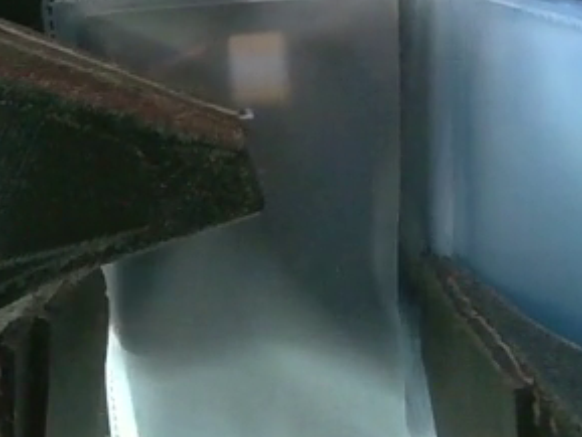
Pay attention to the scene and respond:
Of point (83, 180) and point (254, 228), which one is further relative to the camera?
point (254, 228)

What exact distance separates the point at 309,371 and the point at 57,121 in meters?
0.073

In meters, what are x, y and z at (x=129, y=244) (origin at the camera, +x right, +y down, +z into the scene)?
(-0.020, 0.003, 0.108)

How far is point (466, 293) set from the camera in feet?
0.394

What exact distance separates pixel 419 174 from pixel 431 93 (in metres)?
0.013

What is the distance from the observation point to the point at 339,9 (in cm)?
12.8

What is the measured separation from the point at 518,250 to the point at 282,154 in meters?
0.038

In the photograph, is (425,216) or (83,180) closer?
(83,180)

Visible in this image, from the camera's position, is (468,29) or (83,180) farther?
(468,29)

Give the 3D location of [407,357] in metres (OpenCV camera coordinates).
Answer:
(0.020, 0.023, 0.150)

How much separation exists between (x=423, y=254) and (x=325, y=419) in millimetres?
36

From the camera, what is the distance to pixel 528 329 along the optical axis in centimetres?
10.6

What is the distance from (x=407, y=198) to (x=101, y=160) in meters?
0.057

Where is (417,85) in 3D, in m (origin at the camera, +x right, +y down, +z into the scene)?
(0.019, -0.020, 0.133)

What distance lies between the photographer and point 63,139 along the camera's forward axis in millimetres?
96

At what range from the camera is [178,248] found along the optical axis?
141mm

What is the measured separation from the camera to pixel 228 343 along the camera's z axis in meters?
0.148

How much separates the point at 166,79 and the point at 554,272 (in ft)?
0.202

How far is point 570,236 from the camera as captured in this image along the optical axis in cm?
11.4

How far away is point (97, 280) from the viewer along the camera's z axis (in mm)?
136

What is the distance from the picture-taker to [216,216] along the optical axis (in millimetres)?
109
